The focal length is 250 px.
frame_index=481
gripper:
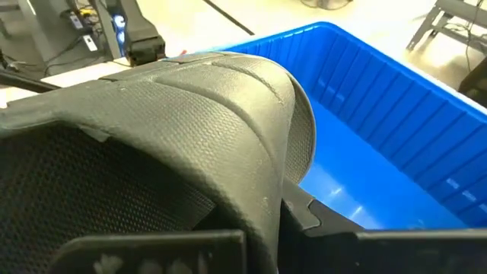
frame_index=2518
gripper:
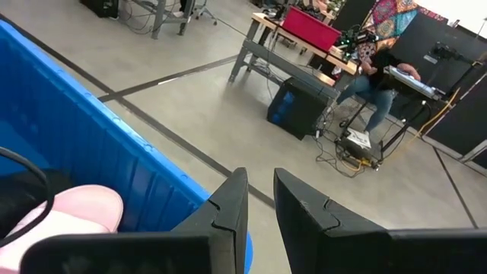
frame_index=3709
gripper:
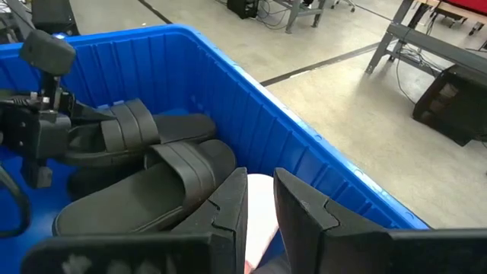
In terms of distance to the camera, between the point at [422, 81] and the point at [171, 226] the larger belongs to the point at [422, 81].
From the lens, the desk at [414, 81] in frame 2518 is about 249.5 centimetres away.
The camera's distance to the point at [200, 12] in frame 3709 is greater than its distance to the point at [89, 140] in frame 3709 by 313.9 centimetres.
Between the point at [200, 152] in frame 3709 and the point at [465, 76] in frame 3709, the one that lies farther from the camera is the point at [465, 76] in frame 3709.
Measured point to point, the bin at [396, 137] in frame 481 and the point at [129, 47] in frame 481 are 61.8 centimetres apart.
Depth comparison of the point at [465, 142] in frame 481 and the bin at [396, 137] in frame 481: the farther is the bin at [396, 137] in frame 481.
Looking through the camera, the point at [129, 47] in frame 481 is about 56.2 centimetres away.
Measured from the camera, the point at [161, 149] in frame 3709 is 35.5 centimetres away.
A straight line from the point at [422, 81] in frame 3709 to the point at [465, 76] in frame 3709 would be 98.6 centimetres long.
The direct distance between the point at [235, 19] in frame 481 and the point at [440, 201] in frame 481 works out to 273.8 centimetres.
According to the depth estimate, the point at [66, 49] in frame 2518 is 233.3 centimetres from the camera.
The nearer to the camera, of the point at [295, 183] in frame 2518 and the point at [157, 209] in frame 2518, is the point at [295, 183] in frame 2518.
